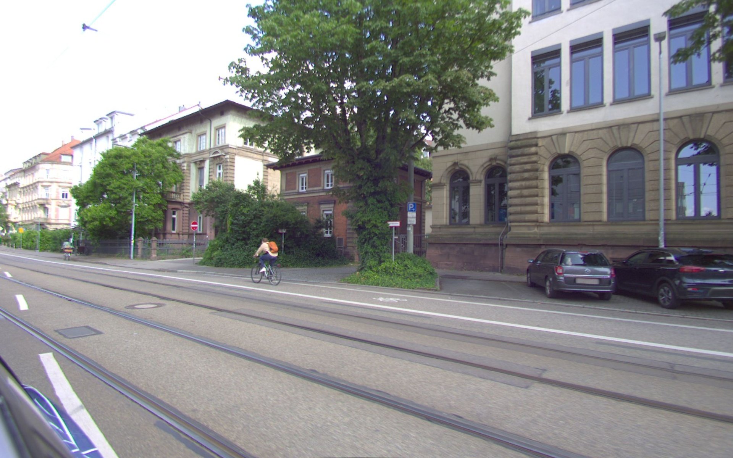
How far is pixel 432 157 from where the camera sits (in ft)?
70.7

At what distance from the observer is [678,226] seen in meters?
14.3

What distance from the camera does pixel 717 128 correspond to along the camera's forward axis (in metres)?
13.7

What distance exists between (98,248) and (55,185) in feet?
166

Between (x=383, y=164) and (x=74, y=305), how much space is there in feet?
36.3

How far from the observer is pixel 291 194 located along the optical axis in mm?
28875

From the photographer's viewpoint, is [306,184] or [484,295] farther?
[306,184]

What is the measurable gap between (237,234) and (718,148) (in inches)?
902

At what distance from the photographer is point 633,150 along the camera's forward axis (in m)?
15.4

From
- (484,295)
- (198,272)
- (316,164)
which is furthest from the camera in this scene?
(316,164)

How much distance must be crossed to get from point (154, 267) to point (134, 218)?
8304 millimetres

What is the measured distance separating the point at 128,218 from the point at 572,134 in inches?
1235

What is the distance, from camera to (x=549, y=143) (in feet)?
56.2

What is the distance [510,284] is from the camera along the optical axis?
15.4 meters

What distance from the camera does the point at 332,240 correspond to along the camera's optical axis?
24028mm

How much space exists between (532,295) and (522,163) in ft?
24.9

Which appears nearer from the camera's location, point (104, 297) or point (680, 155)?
point (104, 297)

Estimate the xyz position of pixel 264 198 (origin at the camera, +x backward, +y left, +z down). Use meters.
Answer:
(-24.07, 6.08, -1.81)

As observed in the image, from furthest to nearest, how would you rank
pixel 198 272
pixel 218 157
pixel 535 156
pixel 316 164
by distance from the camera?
1. pixel 218 157
2. pixel 316 164
3. pixel 198 272
4. pixel 535 156

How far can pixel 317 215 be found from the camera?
27096 mm

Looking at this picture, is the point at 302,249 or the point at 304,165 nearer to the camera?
the point at 302,249

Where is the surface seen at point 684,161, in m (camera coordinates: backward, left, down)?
(-14.48, -12.29, -2.46)

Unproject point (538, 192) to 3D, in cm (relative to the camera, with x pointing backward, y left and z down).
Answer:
(-1722, -802, -155)
